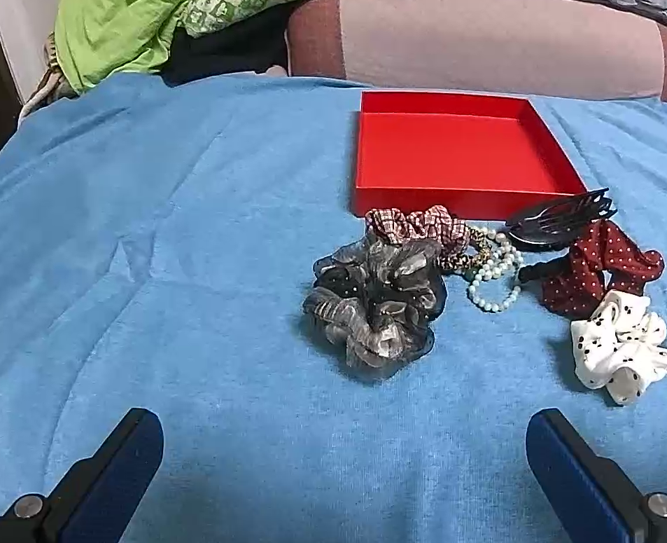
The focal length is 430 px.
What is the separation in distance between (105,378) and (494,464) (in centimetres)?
27.8

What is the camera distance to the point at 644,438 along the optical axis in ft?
0.732

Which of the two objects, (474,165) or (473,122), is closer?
(474,165)

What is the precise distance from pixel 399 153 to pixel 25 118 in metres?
0.758

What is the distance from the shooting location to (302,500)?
0.227 meters

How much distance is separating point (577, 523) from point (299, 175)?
44.1 centimetres

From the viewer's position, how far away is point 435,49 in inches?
25.40

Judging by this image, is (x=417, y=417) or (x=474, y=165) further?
(x=474, y=165)

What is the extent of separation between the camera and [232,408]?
0.893ft

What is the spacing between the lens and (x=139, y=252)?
0.391 metres

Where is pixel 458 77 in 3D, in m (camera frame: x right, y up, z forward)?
(0.214, 0.337, 0.672)

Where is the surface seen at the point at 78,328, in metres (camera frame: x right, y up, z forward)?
(-0.220, -0.046, 0.322)

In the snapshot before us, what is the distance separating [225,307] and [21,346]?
0.199 metres

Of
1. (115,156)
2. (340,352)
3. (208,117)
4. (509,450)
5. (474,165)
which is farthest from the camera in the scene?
(208,117)

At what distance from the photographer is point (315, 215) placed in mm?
418

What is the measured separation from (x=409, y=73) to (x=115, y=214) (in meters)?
0.521

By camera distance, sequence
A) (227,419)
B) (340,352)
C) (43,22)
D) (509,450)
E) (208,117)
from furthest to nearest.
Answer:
(43,22) → (208,117) → (340,352) → (227,419) → (509,450)

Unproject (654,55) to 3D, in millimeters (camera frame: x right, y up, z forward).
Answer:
(609, 425, 578)

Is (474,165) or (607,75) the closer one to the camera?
(474,165)

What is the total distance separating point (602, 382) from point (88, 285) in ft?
1.415

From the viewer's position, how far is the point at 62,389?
0.909ft

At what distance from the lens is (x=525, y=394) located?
10.35 inches

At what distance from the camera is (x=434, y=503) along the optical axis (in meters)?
0.218
